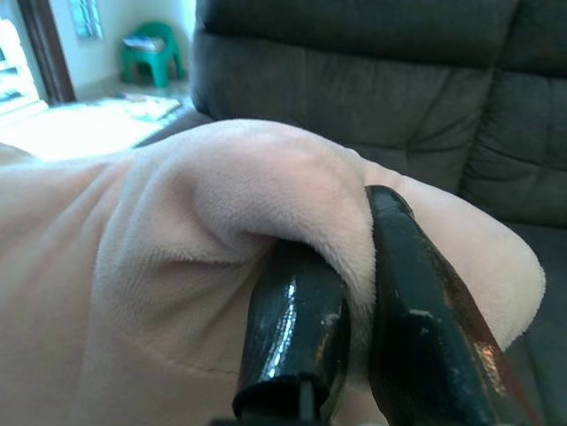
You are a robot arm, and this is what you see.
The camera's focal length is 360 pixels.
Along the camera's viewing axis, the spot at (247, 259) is 7.0 cm out.
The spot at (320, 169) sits 6.6 cm from the camera.
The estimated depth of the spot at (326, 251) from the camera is 6.0 cm.
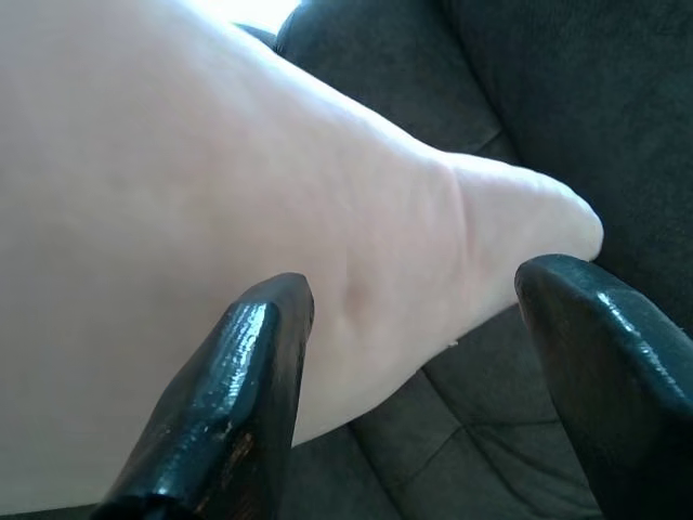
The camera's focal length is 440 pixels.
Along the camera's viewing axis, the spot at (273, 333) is 6.9 cm out.
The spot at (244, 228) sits 11.2 cm from the camera.
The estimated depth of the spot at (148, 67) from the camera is 9.9 cm.
